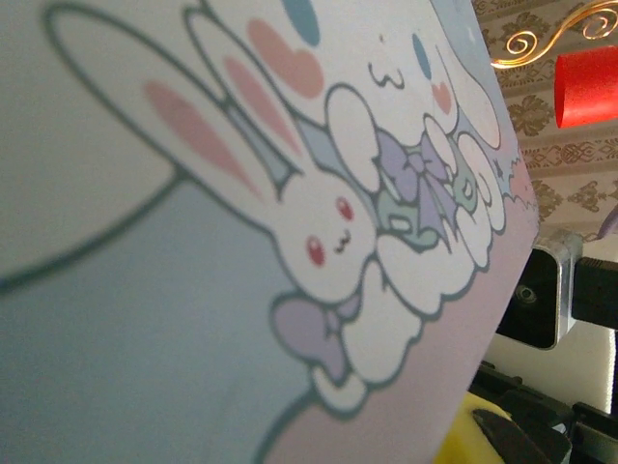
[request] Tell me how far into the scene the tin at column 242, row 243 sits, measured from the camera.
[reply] 4.8 centimeters
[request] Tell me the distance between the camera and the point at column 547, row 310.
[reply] 13.6 centimeters
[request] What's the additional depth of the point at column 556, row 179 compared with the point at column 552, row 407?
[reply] 45.0 centimeters
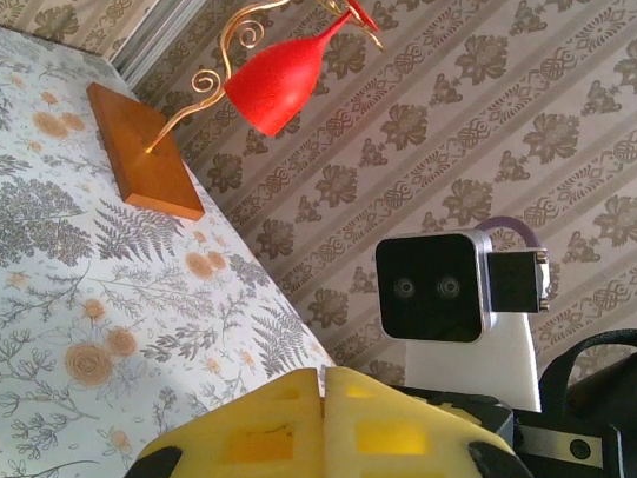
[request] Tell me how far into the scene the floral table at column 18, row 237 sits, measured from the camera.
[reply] 40.1 centimeters
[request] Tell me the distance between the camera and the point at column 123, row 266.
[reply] 47.7 centimeters
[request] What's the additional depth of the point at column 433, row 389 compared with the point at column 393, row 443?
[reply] 11.0 centimeters
